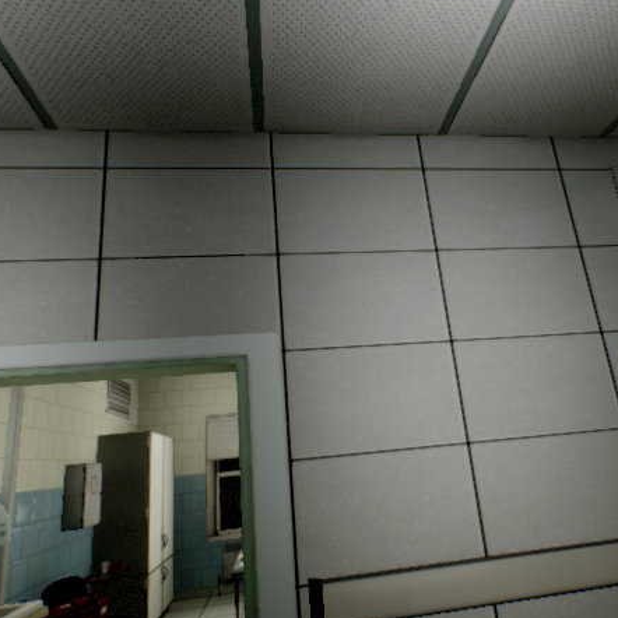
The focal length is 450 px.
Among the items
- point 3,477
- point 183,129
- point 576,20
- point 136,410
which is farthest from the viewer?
point 136,410

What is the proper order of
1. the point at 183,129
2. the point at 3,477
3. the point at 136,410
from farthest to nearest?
the point at 136,410
the point at 3,477
the point at 183,129

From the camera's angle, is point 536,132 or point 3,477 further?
point 3,477

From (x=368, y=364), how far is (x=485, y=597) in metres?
1.08

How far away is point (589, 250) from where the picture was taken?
2362 mm

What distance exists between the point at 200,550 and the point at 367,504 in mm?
5290

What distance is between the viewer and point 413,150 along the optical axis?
2.50 metres

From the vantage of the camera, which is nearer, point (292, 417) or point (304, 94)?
point (292, 417)

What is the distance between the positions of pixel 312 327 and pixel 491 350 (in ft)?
2.91

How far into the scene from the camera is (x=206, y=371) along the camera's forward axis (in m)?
2.14

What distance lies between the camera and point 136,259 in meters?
2.17

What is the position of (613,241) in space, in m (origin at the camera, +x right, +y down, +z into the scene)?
(1.69, -0.37, 2.39)

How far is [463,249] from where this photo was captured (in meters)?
2.31

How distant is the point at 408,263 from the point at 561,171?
3.70 feet

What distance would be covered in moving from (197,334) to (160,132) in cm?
111

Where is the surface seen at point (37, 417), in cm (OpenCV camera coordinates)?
(-230, 94, 393)

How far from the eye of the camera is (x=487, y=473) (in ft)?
6.34

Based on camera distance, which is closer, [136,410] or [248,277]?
[248,277]

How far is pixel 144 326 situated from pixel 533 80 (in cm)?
219

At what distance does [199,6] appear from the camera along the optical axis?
1794 millimetres

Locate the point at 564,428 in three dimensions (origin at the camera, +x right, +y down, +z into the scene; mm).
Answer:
(1221, 573, 2023)

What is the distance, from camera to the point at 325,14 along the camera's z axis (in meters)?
1.84

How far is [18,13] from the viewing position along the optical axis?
5.91ft
